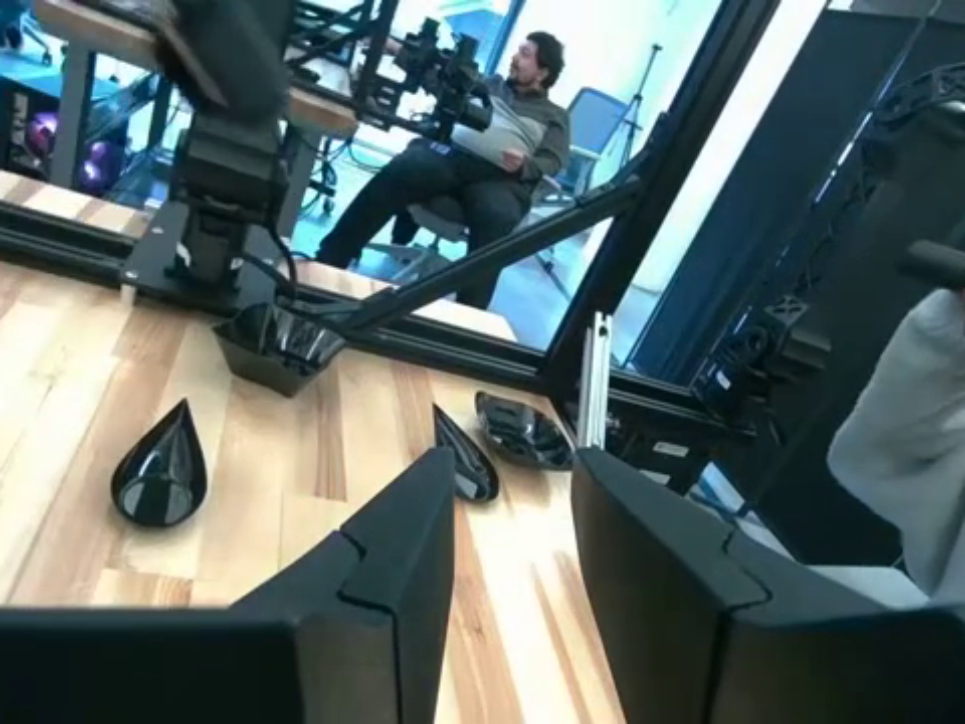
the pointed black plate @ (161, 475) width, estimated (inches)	2.3
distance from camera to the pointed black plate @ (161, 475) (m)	0.370
